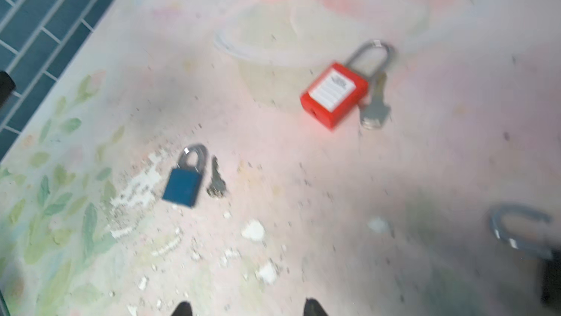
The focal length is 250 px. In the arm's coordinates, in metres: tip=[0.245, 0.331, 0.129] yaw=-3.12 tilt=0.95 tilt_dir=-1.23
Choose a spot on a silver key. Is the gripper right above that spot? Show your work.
Silver key: at (376, 105)
Where the gripper would land: (303, 301)
Gap right in the image: about 0.080 m
Gap up in the image: about 0.147 m
Image right, in the arm's axes = (cos(yaw), sin(yaw)) = (cos(-3.12), sin(-3.12)) = (-1.000, -0.022)
Image up, in the arm's axes = (-sin(yaw), cos(yaw)) = (0.022, -1.000)
Move = gap right * image right + gap up * image up = 0.080 * (-1.000, -0.022) + 0.147 * (0.022, -1.000) = (-0.077, -0.149) m
New position = tip + move = (0.245, 0.331) + (-0.077, -0.149) = (0.168, 0.182) m
Length of the move = sqrt((-0.077)^2 + (-0.149)^2) = 0.168 m
Lined up (within 0.02 m)? 0.168 >= 0.02, so no
